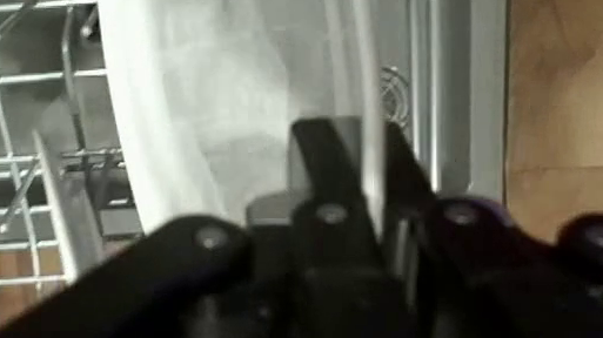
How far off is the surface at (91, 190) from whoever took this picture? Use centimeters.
46.6

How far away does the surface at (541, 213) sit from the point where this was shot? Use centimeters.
117.8

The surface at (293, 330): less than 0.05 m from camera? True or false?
false

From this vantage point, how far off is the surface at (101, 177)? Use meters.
0.485

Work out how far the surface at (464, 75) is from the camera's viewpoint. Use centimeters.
88.0

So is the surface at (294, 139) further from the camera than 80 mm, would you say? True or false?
true

